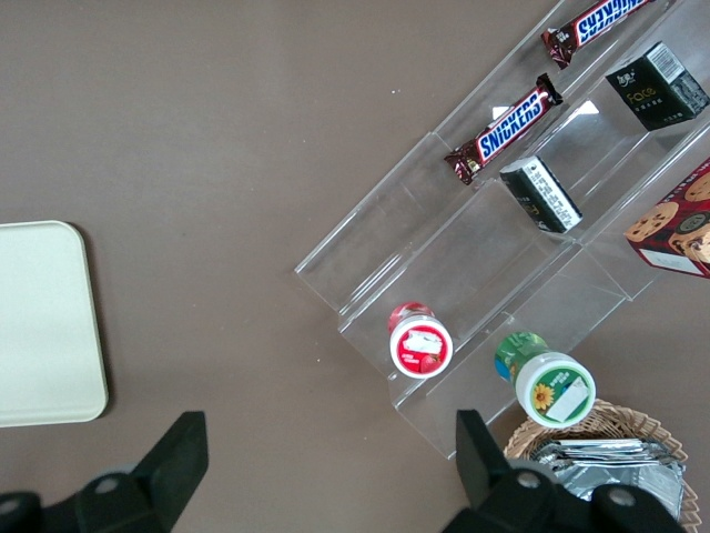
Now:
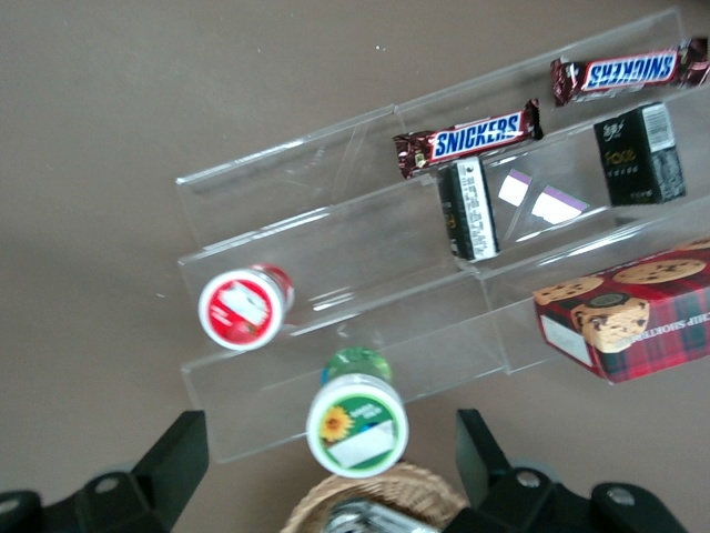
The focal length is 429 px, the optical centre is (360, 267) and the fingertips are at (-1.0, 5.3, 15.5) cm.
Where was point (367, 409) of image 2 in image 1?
[560, 377]
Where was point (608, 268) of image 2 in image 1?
[674, 188]
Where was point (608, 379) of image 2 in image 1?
out of view
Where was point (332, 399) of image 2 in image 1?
[533, 381]
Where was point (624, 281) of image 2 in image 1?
[696, 199]
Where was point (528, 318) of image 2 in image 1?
[627, 252]
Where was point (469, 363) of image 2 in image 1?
[598, 306]
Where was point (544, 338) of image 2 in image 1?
[648, 263]
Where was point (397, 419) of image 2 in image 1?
[583, 373]
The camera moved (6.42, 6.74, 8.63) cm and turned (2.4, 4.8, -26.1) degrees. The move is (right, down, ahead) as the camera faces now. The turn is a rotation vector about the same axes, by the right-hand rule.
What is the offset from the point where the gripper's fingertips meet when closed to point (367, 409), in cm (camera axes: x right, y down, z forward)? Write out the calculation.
In image 1: (560, 377)
Lens distortion: small
Without the rotation = (560, 377) rotated by (-2.4, -4.8, 26.1) degrees = (451, 461)
Disparity in x = 451 - 367 = 84 px
Pixels from centre = 451 - 360 = 91 px
Depth = (focal length × move right - pixels from centre × move ahead) / disparity = (429 × 6.42 - 91 × 8.63) / 84 = (2754.18 - 785.33) / 84 = 1968.85 / 84 = 23.4 cm
Right of the camera = (x - centre x) × depth / focal length = (367 - 360) × 23.4 / 429 = 0.4 cm
Down from the camera = (y - centre y) × depth / focal length = (409 - 267) × 23.4 / 429 = 7.7 cm
From the fingertips = (right, down, depth) - fingertips = (0.4, 7.7, 23.4) - (-1.0, 5.3, 15.5) = (1.4, 2.4, 7.9) cm
Between the fingers? no
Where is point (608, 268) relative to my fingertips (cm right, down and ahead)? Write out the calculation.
In image 1: (674, 188)
Lens distortion: small
Without the rotation = (674, 188) rotated by (-2.4, -4.8, 26.1) degrees = (621, 340)
Disparity in y = 340 - 268 = 72 px
Pixels from centre = 340 - 267 = 73 px
Depth = (focal length × move down - pixels from centre × move ahead) / disparity = (429 × 6.74 - 73 × 8.63) / 72 = (2891.46 - 629.99) / 72 = 2261.47 / 72 = 31.4 cm
Right of the camera ≈ 18.4 cm
Down from the camera ≈ 0.1 cm
From the fingertips = (right, down, depth) - fingertips = (18.4, 0.1, 31.4) - (-1.0, 5.3, 15.5) = (19.4, -5.2, 15.9) cm
Between the fingers? no
